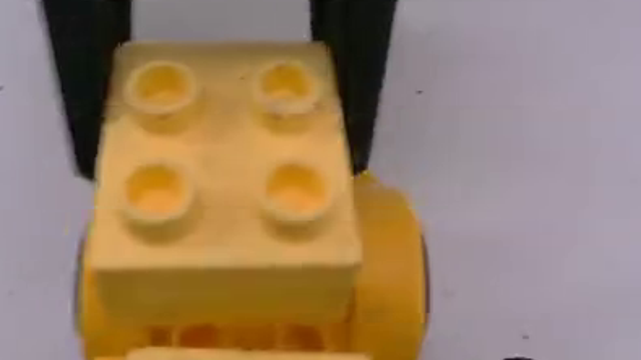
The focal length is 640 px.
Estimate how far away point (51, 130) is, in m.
0.163
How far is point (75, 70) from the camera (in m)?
0.084
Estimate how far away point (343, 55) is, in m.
0.087
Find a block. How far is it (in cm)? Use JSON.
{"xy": [226, 222], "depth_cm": 7.7}
